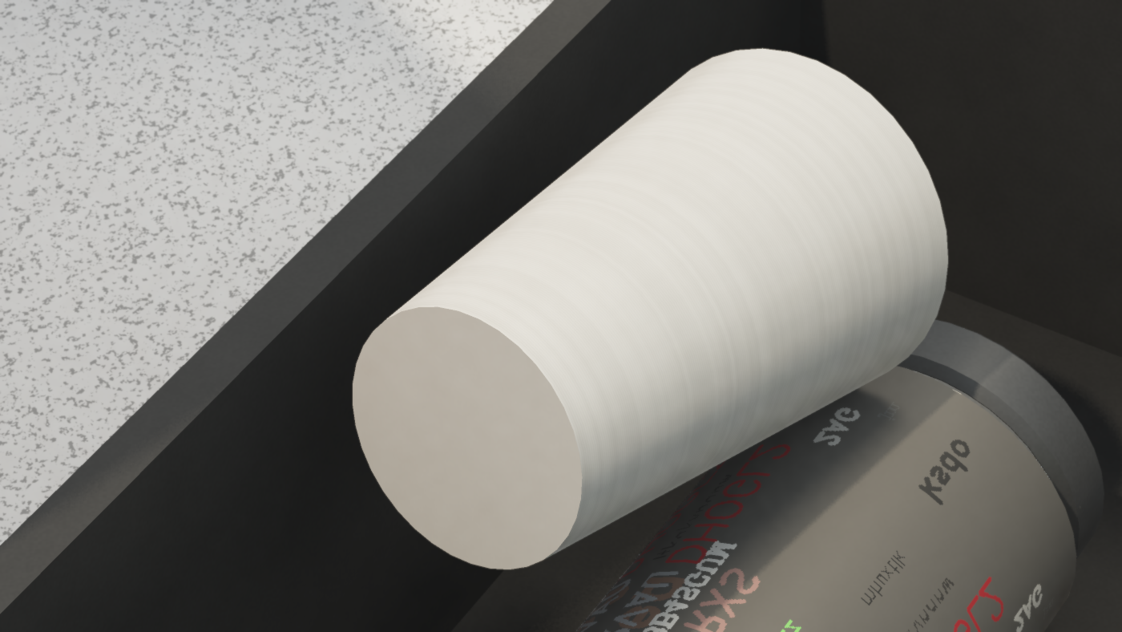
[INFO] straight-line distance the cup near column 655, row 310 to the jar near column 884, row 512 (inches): 3
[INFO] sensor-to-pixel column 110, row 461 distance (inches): 21
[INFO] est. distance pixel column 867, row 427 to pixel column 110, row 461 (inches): 6
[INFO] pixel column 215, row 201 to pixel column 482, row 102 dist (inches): 7
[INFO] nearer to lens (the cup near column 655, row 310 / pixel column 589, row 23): cup near column 655, row 310
